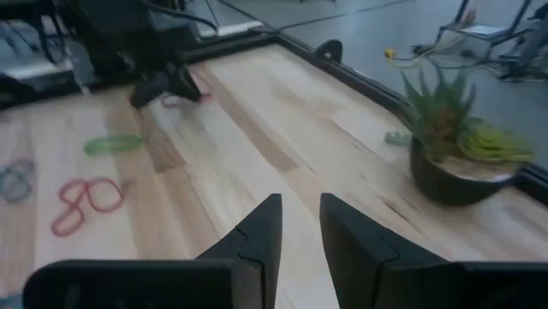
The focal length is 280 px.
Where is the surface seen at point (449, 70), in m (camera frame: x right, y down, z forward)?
(1.521, -0.743, 2.407)

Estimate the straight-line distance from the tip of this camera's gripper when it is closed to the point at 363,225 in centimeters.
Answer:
3.5

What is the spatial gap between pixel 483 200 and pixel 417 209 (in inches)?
2.48

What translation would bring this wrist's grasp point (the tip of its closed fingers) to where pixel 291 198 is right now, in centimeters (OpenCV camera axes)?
(0.8, 3.0, 21.2)

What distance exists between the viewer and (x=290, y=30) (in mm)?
3158

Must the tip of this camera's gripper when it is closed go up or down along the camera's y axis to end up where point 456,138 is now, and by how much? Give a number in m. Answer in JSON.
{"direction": "up", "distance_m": 0.036}

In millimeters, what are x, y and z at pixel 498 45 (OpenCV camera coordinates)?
(2092, -1039, 2585)

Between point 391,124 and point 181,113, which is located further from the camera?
point 181,113

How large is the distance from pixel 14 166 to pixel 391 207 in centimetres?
48.0

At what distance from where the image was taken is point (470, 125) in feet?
0.89

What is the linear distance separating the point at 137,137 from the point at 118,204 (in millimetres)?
125

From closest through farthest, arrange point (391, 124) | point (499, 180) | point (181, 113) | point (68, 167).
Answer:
point (499, 180) → point (68, 167) → point (391, 124) → point (181, 113)

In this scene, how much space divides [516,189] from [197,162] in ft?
1.29

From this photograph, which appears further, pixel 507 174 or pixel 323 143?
pixel 323 143

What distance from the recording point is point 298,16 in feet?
11.44

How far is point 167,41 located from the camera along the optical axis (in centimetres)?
37.0

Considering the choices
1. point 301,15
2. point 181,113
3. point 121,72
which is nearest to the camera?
point 181,113

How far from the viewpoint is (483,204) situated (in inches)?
12.23

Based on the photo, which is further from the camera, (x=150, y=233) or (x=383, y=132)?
(x=383, y=132)

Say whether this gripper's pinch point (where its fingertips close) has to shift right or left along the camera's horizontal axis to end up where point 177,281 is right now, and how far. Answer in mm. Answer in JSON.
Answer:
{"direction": "left", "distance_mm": 23}

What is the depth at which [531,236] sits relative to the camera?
281 millimetres

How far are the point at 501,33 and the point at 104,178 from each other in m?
3.35

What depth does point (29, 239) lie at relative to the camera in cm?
28.4

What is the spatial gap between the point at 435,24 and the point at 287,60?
3.45 m

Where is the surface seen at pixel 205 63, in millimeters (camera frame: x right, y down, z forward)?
(-148, -198, 594)

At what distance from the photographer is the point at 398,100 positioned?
1.456ft

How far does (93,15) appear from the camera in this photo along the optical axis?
0.918 feet
